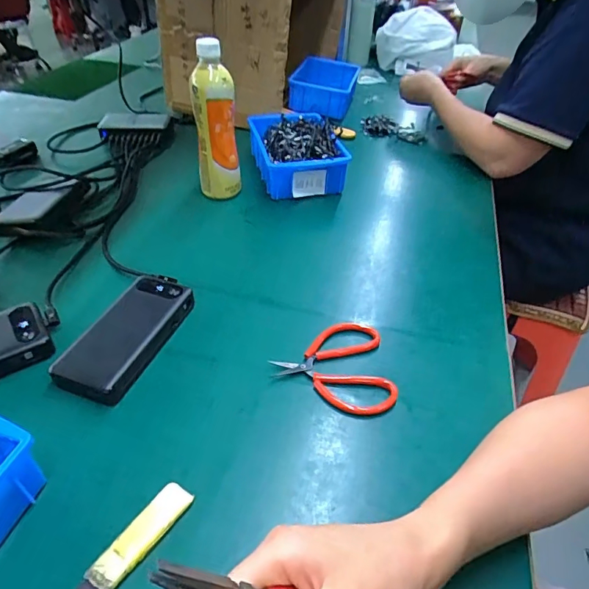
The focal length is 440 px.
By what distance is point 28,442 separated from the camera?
0.325 metres

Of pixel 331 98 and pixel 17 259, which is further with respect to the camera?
pixel 331 98

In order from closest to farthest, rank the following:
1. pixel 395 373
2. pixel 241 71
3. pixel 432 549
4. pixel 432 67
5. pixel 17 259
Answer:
1. pixel 432 549
2. pixel 395 373
3. pixel 17 259
4. pixel 241 71
5. pixel 432 67

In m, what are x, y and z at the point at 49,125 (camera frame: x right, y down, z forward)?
(-0.547, -0.376, 0.988)

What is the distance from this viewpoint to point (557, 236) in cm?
85.2

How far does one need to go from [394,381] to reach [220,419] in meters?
0.174

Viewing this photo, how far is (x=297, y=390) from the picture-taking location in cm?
43.8

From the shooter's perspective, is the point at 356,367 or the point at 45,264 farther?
the point at 45,264

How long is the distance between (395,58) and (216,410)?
122.2 centimetres

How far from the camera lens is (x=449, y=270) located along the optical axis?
59.4cm

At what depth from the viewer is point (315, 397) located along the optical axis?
1.416 ft

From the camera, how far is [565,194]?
78.5cm

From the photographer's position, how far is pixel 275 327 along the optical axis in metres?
0.504

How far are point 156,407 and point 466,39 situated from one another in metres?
1.379

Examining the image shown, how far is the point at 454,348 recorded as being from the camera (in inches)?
18.74

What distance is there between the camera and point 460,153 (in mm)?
850

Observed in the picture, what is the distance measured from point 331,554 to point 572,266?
34.42 inches

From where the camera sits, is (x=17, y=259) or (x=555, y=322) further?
(x=555, y=322)

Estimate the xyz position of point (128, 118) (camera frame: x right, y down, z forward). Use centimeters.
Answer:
(-34.2, -36.2, 91.0)

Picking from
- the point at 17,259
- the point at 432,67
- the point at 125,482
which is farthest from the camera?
the point at 432,67

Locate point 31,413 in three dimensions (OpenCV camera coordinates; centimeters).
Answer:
(-24.7, 11.2, 41.6)

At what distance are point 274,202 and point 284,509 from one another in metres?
0.473

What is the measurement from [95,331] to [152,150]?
517 mm
